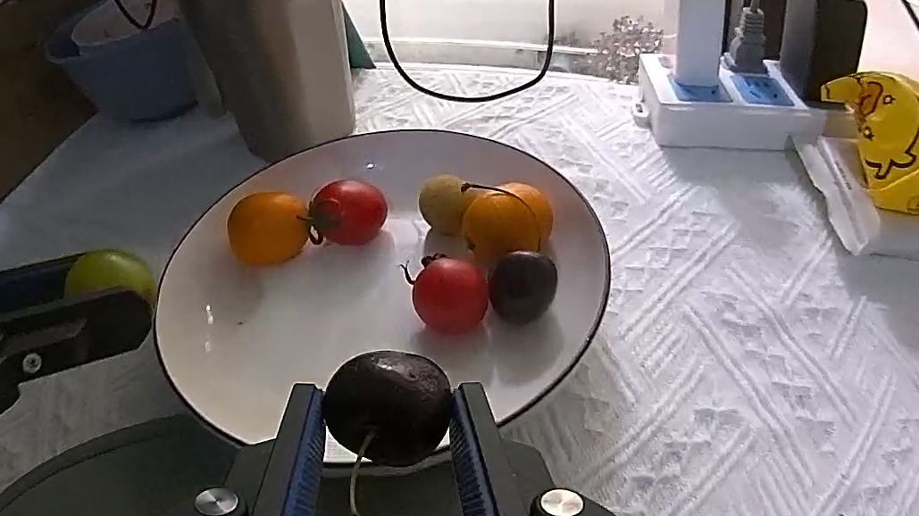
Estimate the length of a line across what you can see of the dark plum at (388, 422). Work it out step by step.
True size ≈ 2.6 cm
Edge pixels: (388, 351), (388, 467)
Apparent size = 467 − 351 = 116 px
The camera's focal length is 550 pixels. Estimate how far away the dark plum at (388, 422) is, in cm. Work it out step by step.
Depth = focal length × true size / apparent size = 550 × 2.6 / 116 = 12.3 cm
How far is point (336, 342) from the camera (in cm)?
21.2
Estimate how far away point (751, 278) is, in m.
0.200
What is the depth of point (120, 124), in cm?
40.6
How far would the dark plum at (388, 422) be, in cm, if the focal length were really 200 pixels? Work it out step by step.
Depth = focal length × true size / apparent size = 200 × 2.6 / 116 = 4.5 cm
